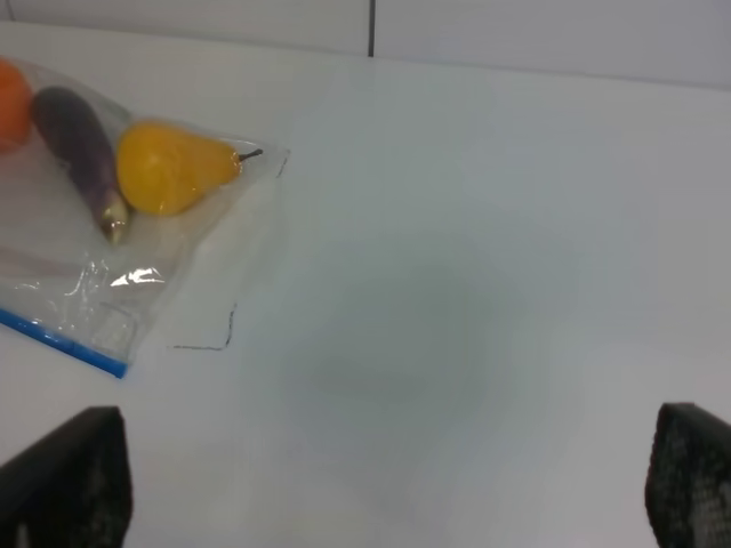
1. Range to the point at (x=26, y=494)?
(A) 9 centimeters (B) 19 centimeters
(A)
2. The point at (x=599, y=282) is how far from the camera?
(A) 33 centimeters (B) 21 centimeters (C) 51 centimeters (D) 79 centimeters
(C)
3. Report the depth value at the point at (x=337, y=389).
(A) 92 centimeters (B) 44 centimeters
(B)
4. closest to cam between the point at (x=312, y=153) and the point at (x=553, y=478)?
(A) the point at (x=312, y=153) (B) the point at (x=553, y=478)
(B)
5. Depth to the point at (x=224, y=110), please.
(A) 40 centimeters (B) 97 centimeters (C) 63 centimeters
(C)
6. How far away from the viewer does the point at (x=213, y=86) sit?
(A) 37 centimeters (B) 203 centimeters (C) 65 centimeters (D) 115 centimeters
(C)
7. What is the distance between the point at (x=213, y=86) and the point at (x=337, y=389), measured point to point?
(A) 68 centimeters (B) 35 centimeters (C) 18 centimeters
(B)
